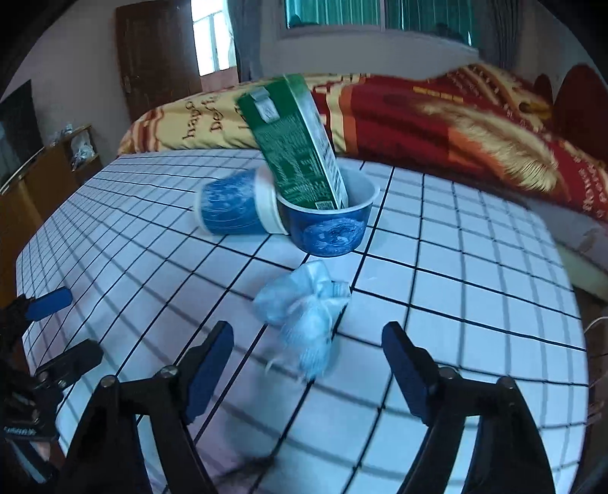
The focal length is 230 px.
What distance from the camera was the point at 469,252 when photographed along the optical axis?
186 mm

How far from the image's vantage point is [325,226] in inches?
6.66

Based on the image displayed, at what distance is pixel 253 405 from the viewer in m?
0.12

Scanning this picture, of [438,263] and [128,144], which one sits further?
[128,144]

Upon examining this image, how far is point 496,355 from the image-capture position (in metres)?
0.12

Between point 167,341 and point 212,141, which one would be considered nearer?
point 167,341

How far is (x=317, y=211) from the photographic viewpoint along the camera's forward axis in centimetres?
16.0

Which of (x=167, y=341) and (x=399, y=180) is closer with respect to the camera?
(x=167, y=341)

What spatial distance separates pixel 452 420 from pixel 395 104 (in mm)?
432

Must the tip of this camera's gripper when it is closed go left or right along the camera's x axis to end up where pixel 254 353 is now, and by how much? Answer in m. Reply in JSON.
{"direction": "left", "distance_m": 0.036}

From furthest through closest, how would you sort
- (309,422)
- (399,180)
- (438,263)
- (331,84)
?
(331,84), (399,180), (438,263), (309,422)

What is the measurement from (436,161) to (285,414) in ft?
1.27

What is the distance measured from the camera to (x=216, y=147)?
443 mm

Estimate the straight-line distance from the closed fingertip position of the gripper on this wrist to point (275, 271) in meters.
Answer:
0.07

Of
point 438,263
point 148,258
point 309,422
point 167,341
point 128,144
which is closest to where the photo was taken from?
point 309,422

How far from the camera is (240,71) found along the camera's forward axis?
141.5cm

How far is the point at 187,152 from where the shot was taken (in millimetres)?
442

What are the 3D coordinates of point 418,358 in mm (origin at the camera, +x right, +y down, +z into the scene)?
(42, 37, 76)

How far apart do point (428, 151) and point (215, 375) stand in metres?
0.40

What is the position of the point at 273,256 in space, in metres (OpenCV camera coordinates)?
(-0.029, -0.005, 0.203)

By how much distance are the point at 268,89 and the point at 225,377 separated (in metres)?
0.18

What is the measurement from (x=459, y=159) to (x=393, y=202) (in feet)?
0.59

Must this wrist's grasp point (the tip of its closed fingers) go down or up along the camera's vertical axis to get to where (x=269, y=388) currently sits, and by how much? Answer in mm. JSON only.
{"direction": "down", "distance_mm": 41}

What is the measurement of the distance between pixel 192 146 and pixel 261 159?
25.2 centimetres

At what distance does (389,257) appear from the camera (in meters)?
0.19

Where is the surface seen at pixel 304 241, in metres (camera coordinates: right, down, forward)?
(-0.002, -0.017, 0.187)

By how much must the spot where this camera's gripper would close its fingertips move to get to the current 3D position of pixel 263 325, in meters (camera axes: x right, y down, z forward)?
(-0.031, 0.008, 0.028)
